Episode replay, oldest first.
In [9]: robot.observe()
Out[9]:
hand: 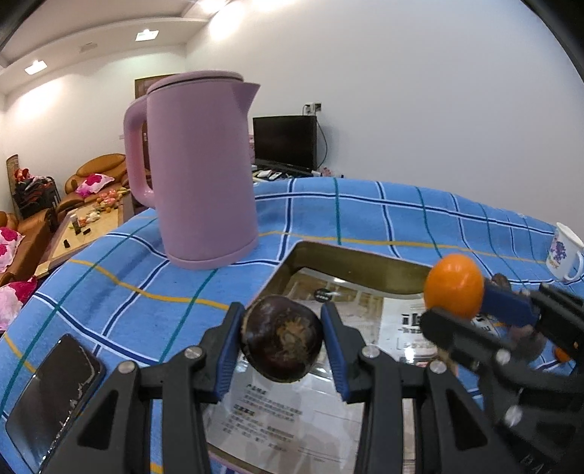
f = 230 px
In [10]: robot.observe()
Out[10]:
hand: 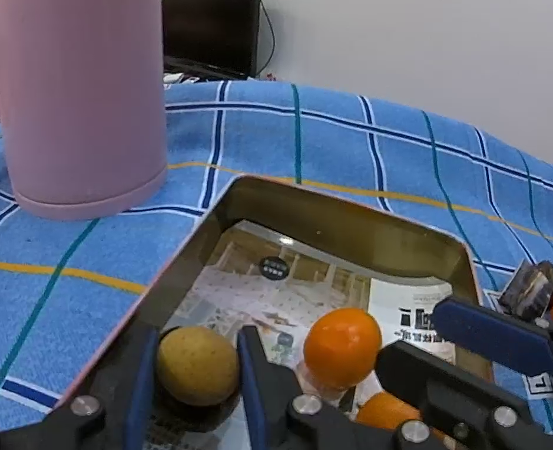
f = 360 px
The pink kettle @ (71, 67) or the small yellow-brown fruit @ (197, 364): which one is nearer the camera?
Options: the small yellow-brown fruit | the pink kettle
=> the small yellow-brown fruit
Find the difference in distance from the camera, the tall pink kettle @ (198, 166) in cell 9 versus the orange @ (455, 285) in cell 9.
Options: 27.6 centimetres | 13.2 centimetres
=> 13.2 centimetres
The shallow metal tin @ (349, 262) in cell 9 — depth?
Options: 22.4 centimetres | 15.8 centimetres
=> 22.4 centimetres
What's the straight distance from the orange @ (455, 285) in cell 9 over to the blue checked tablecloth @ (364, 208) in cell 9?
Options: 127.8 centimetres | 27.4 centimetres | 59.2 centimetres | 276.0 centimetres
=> 27.4 centimetres
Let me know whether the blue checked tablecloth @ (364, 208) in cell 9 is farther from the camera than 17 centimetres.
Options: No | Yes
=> Yes
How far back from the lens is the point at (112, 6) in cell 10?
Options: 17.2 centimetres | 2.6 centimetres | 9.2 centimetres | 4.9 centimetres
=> 17.2 centimetres
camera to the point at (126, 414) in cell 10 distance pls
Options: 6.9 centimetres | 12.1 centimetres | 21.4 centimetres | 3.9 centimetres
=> 6.9 centimetres
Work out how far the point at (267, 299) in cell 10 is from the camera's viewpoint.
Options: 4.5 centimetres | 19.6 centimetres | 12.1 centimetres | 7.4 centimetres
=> 19.6 centimetres
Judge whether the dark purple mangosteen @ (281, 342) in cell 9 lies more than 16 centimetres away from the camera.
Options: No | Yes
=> No
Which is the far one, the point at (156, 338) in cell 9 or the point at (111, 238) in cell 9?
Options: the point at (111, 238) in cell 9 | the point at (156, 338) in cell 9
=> the point at (111, 238) in cell 9
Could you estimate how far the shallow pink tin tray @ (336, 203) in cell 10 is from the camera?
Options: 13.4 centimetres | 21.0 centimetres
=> 21.0 centimetres
